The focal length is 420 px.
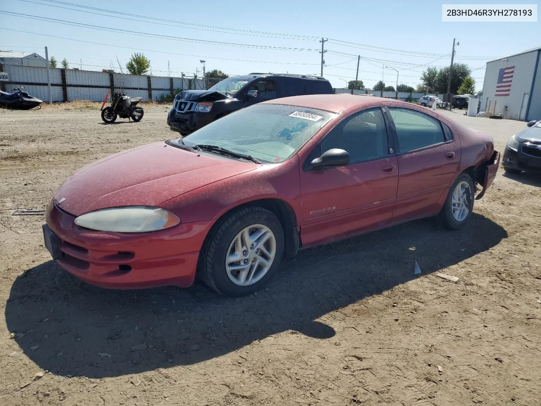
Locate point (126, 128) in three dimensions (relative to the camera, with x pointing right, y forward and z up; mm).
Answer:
(-4746, 13828, 2446)

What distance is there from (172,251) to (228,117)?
2111mm

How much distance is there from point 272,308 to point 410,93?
67495mm

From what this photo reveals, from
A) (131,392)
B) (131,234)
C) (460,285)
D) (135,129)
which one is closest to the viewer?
(131,392)

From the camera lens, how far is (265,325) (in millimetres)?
2926

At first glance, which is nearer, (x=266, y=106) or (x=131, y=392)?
(x=131, y=392)

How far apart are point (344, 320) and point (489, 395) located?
0.99 m

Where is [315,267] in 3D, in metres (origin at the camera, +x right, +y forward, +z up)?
(0.42, 3.84, -0.59)

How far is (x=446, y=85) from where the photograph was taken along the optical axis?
75.4m

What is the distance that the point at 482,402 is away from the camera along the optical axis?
2.30 meters

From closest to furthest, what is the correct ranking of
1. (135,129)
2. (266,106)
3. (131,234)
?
(131,234) < (266,106) < (135,129)

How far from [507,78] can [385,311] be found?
34.1 metres

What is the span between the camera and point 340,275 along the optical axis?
371cm

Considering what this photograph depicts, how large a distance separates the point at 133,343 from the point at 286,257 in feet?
4.92

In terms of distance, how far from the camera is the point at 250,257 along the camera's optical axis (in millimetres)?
3223

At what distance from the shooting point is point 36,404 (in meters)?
2.13

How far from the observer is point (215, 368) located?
8.09ft

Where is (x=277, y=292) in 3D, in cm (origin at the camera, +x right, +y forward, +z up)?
(6, 338, -72)

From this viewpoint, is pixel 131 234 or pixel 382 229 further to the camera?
pixel 382 229

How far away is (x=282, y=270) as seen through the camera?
376 cm

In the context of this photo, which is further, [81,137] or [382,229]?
[81,137]

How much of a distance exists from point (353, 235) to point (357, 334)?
4.07ft

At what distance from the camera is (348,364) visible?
255 centimetres
